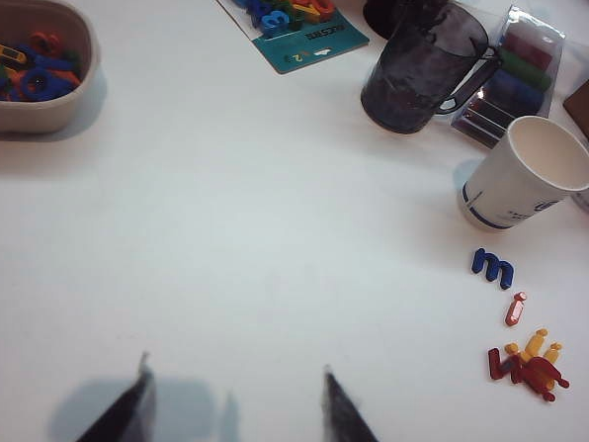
**Question:** On which side of the dark mug, right or left as the camera sees it, should a brace go so it doesn't tip when the gripper pulls it sideways?
**Answer:** left

**Question:** Splitting the image down the middle and listing items per half, on which half's list, left or right, does the cup not appear?
**Answer:** left

**Question:** If you cropped rows off the bottom of the photo one at a time, which of the cup or the dark mug would disappear first?
**Answer:** the cup

**Question:** Suppose the image is cut down the middle and the two halves trade places. Would the cup then sit in the right-hand half?
**Answer:** no

